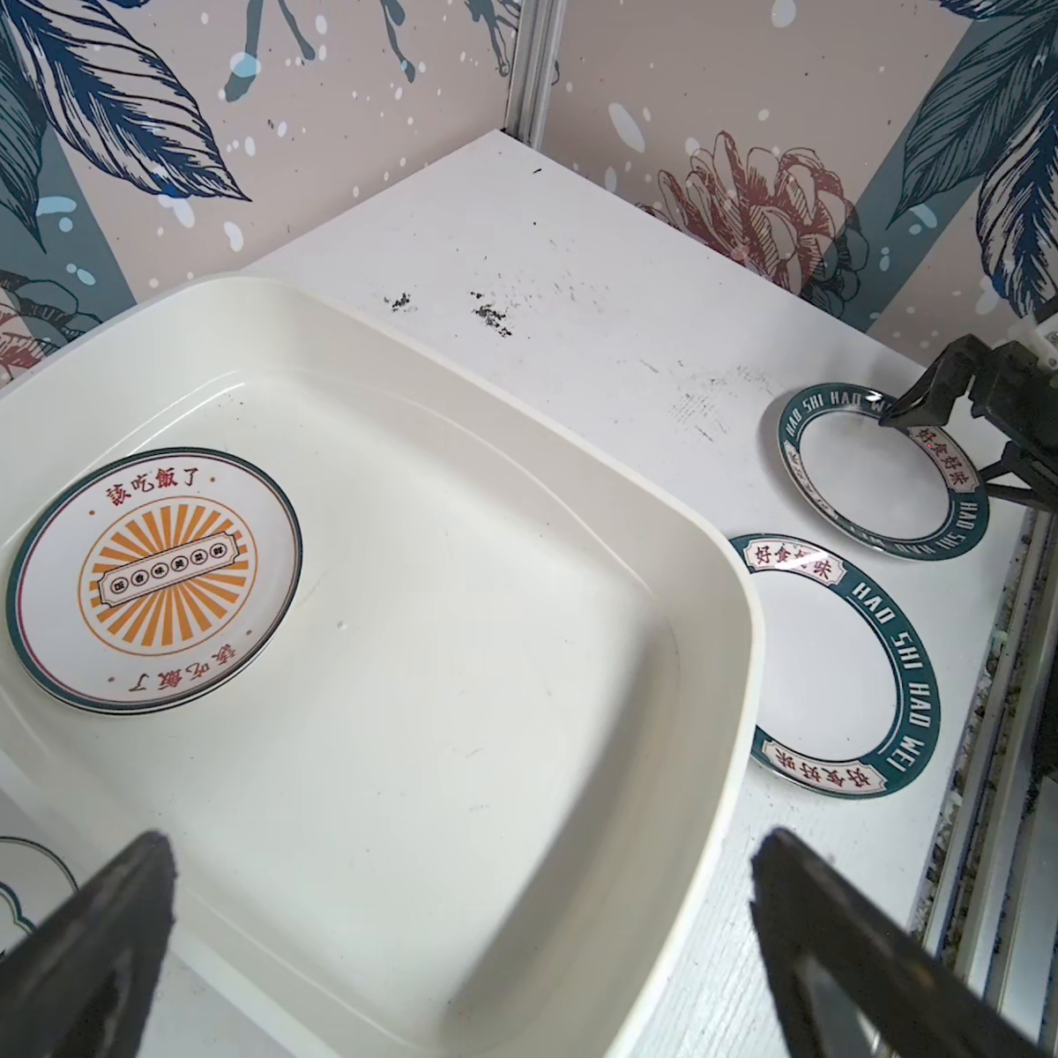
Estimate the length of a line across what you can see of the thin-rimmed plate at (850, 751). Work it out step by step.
Actual span: about 17.1 cm
Opposite edges: (828, 551), (852, 797)
Span in pixels = sqrt((852 - 828)^2 + (797 - 551)^2) = 247 px
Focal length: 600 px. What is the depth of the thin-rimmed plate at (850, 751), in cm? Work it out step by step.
Depth = focal length * actual span / span in pixels = 600 * 17.1 / 247 = 41.5 cm
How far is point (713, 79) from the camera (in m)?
0.648
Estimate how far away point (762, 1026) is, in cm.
31.7
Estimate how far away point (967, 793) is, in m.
0.406
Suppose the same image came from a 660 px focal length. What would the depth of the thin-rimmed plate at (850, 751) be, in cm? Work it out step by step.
Depth = focal length * actual span / span in pixels = 660 * 17.1 / 247 = 45.7 cm
